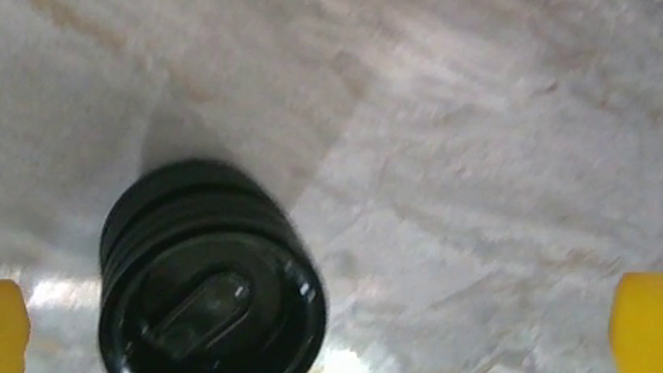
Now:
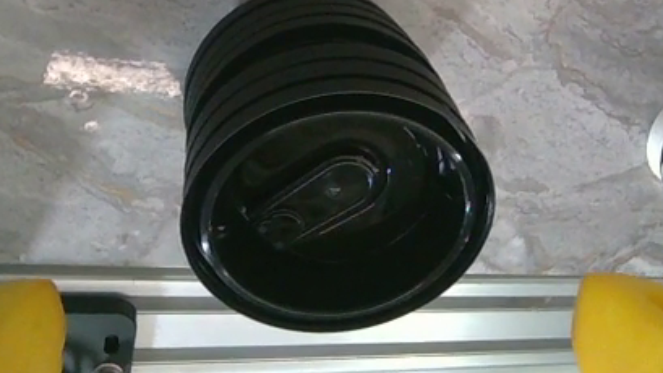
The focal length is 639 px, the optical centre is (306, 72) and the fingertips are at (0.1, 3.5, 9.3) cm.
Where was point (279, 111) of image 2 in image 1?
[168, 238]
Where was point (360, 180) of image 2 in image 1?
[233, 293]
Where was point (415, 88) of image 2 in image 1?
[266, 217]
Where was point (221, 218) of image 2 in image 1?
[129, 334]
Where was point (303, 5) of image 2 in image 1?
[187, 172]
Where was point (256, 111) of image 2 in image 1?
[150, 241]
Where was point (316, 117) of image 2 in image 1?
[195, 241]
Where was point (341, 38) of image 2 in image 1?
[213, 189]
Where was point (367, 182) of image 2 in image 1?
[238, 294]
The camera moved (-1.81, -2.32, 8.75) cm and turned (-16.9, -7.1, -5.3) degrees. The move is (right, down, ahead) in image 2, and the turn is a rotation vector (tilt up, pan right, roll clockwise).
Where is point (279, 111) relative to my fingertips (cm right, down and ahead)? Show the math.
Match in image 1: (168, 238)
Lens distortion: small
Without the rotation = (168, 238) rotated by (16.9, 7.1, 5.3) degrees = (247, 36)
Disparity in y = 36 - 111 = -75 px
Pixels from centre = 36 - 72 = -36 px
Depth = (focal length * move down - pixels from centre * move ahead) / disparity = (639 * (-2.32) - (-36) * 8.75) / (-75) = (-1482.48 - (-315)) / (-75) = -1167.48 / (-75) = 15.6 cm
Right of the camera = (x - centre x) * depth / focal length = (279 - 306) * 15.6 / 639 = -0.7 cm
Down from the camera = (y - centre y) * depth / focal length = (111 - 72) * 15.6 / 639 = 1.0 cm
From the fingertips = (right, down, depth) - fingertips = (-0.7, 1.0, 15.6) - (0.1, 3.5, 9.3) = (-0.8, -2.5, 6.3) cm
Is that point where the fingertips would close? no
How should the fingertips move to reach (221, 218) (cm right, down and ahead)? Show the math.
Match in image 1: (129, 334)
Lens distortion: small
Without the rotation = (129, 334) rotated by (16.9, 7.1, 5.3) degrees = (208, 116)
Disparity in y = 116 - 218 = -102 px
Pixels from centre = 116 - 72 = 44 px
Depth = (focal length * move down - pixels from centre * move ahead) / disparity = (639 * (-2.32) - 44 * 8.75) / (-102) = (-1482.48 - 385) / (-102) = -1867.48 / (-102) = 18.3 cm
Right of the camera = (x - centre x) * depth / focal length = (221 - 306) * 18.3 / 639 = -2.4 cm
Down from the camera = (y - centre y) * depth / focal length = (218 - 72) * 18.3 / 639 = 4.2 cm
From the fingertips = (right, down, depth) - fingertips = (-2.4, 4.2, 18.3) - (0.1, 3.5, 9.3) = (-2.5, 0.7, 9.0) cm
Is that point where the fingertips would close? no
